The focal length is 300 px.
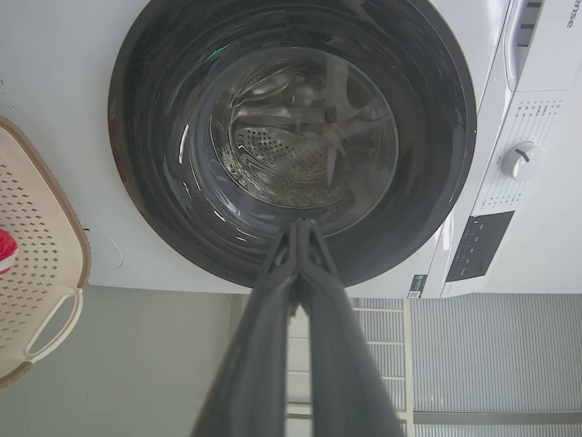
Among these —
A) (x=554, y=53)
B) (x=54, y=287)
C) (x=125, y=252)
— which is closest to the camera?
(x=554, y=53)

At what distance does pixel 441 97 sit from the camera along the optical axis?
0.348 meters

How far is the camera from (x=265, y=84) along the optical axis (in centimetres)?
42.3

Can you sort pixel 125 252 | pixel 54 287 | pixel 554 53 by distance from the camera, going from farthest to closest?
pixel 125 252 > pixel 54 287 > pixel 554 53

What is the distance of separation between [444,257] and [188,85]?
0.495 meters

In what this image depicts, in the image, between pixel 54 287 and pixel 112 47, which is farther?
pixel 54 287

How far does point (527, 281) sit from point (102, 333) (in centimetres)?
98.3

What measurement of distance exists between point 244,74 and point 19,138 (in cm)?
29.8

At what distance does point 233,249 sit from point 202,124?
0.209 meters

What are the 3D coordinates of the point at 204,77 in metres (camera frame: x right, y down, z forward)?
(-0.113, -0.185, 0.388)

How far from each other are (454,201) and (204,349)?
1.275 m

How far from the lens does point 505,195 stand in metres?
0.458

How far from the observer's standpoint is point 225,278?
538mm

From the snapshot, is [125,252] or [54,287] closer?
[54,287]

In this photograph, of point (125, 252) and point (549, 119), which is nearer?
point (549, 119)

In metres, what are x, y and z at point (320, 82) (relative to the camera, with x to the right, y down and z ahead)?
(0.040, -0.189, 0.406)

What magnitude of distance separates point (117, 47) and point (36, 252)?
1.144 ft

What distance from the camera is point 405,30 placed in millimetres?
313

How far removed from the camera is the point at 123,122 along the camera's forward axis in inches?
15.86

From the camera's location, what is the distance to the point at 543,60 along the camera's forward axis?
1.125 ft

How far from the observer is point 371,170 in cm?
45.8

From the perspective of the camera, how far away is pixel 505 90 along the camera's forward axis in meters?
0.364

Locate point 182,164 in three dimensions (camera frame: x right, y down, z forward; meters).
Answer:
(-0.166, -0.082, 0.459)
